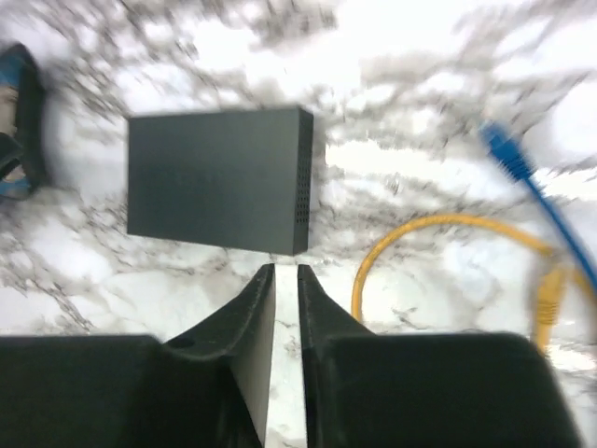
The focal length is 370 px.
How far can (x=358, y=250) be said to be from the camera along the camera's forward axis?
25.2 centimetres

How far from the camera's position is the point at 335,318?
9.0cm

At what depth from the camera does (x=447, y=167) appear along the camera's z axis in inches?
8.86

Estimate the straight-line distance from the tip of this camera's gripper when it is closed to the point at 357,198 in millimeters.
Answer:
117

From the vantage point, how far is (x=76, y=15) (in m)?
0.354

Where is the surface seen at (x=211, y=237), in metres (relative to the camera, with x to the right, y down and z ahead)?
(-0.067, 0.009, 0.274)

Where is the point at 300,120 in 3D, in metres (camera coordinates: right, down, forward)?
(0.000, -0.068, 0.238)

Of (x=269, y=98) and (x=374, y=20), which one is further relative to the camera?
(x=269, y=98)

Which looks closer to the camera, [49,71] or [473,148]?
[473,148]

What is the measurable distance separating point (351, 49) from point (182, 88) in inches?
5.77

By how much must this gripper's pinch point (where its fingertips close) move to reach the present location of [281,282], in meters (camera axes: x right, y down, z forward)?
(-0.009, 0.023, 0.130)

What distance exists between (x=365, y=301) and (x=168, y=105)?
230mm

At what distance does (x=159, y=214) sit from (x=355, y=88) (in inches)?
7.02

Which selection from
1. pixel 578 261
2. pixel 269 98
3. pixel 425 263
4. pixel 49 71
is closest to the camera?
pixel 578 261

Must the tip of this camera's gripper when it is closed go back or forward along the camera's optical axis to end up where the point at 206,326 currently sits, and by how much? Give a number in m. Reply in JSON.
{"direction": "back", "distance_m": 0.063}

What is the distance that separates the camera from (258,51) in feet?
0.899

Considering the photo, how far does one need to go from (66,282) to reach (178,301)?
15.7cm

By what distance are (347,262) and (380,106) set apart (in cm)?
10.7

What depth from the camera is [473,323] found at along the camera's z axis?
225 millimetres

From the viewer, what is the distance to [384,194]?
0.795 ft

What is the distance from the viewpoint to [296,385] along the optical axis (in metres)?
0.279

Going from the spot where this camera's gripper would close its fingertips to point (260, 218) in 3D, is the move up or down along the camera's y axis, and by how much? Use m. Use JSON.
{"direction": "up", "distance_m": 0.025}

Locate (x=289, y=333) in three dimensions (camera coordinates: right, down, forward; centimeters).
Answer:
(-0.9, 8.2, 27.9)

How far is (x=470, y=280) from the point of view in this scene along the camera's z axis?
224mm

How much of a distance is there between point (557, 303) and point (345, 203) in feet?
0.444

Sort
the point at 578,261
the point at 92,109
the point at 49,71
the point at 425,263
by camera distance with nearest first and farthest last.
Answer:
1. the point at 578,261
2. the point at 425,263
3. the point at 92,109
4. the point at 49,71
